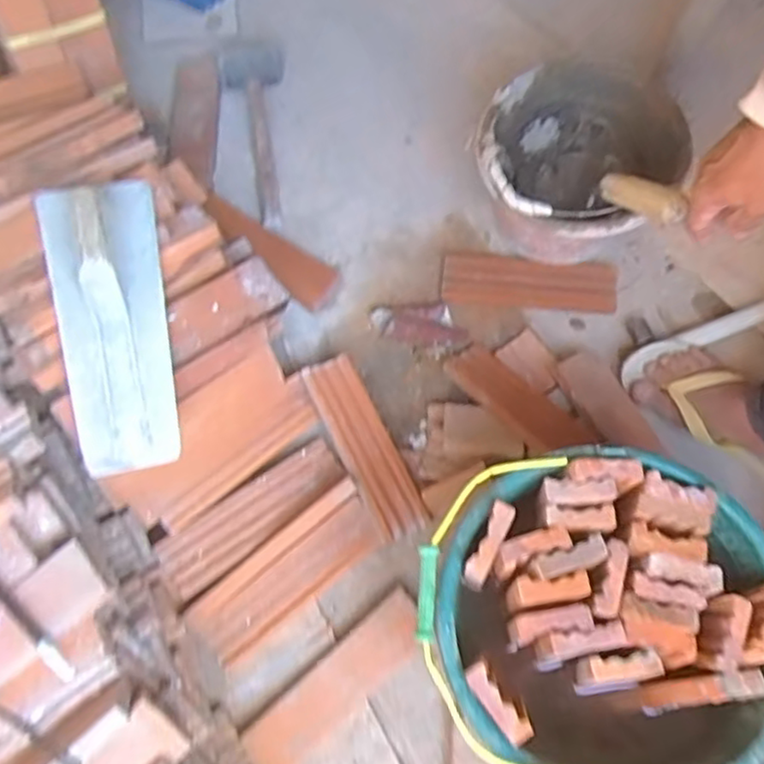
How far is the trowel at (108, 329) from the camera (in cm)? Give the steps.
Edges: (91, 186), (143, 469)
True size parallel to the image plane ≈ 27.6 cm
Size in the image = √((143 - 91)² + (469 - 186)²) = 288 px
Focal length ≈ 670 px
Distance = focal length · true size / size in the image = 670 · 27.6 / 288 = 64.2 cm
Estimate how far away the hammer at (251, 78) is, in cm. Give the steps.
Edges: (263, 39), (263, 223)
True size parallel to the image plane ≈ 26.7 cm
Size in the image = 223 - 39 = 184 px
Distance = focal length · true size / size in the image = 670 · 26.7 / 184 = 97.2 cm
